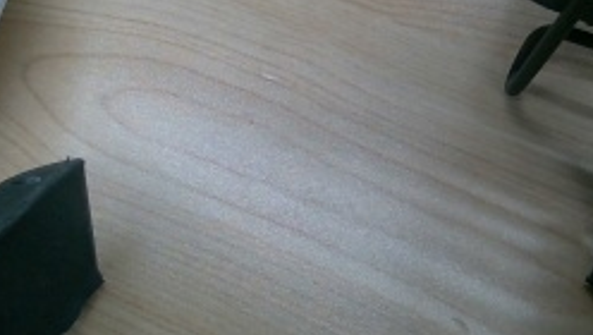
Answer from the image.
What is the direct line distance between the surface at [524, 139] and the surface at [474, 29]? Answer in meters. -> About 0.030 m apart.
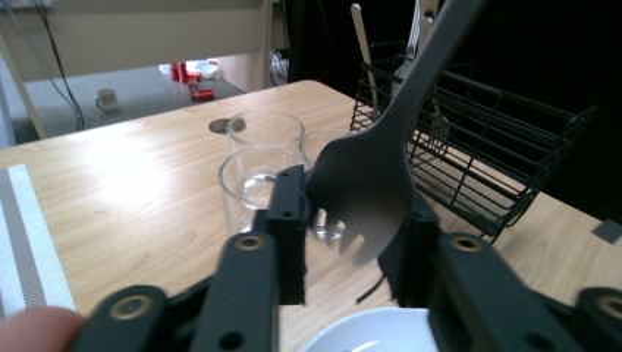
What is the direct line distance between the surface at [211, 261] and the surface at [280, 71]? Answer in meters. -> About 2.268 m apart.
